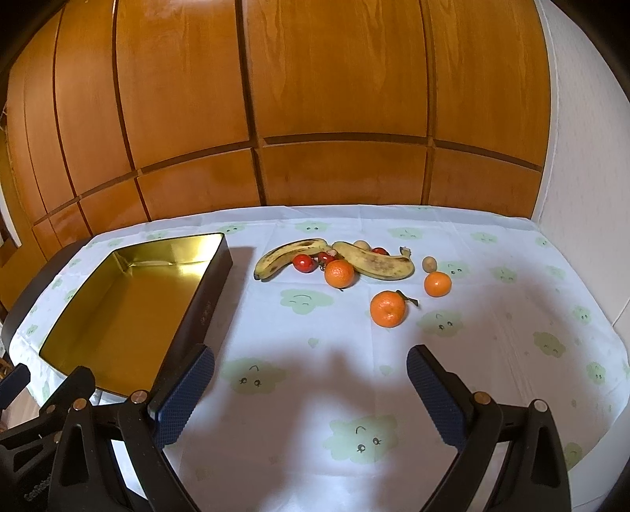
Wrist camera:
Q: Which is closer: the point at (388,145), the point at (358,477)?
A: the point at (358,477)
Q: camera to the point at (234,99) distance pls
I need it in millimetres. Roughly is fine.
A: around 402 mm
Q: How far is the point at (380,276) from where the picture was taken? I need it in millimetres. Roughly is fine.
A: around 327 mm
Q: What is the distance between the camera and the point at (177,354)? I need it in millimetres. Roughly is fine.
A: around 201 mm
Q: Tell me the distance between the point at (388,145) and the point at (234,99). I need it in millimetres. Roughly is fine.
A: around 348 mm
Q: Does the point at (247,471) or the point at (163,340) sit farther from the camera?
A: the point at (163,340)
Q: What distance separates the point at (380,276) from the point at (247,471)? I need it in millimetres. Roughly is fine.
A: around 285 mm
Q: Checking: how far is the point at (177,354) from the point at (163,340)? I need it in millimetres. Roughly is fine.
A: around 92 mm
